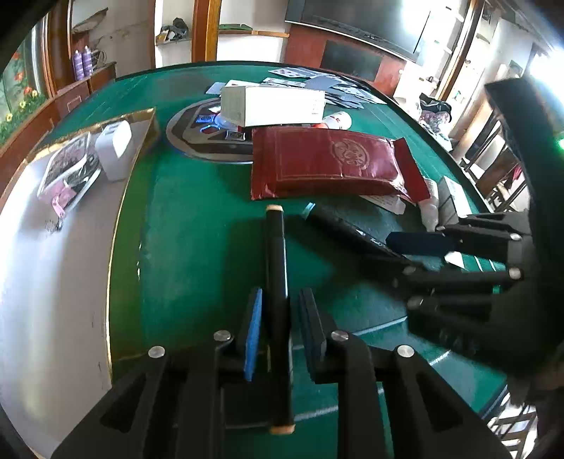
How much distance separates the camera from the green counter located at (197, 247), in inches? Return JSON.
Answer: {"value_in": 5.6}
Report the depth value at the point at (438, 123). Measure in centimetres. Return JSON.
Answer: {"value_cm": 135.0}
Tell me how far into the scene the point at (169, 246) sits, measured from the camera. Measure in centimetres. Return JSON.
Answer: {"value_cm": 13.9}
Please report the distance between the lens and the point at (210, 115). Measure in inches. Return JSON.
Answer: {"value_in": 9.8}
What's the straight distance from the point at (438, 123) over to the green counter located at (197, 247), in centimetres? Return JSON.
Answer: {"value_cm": 215.6}
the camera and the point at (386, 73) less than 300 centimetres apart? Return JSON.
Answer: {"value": true}
